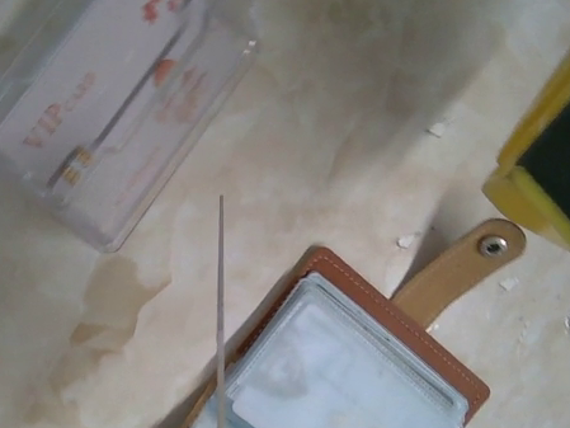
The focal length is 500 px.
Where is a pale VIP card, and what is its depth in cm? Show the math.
Pixel: (131, 23)
Endpoints: (64, 41), (130, 93)
Size in pixels = √((130 - 64)² + (93 - 41)²) = 84 px
Actual size ≈ 2.7 cm
Depth = focal length × actual size / size in pixels = 500 × 2.7 / 84 = 16.1 cm
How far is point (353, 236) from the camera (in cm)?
21.5
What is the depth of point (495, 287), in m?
0.23
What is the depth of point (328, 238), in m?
0.21
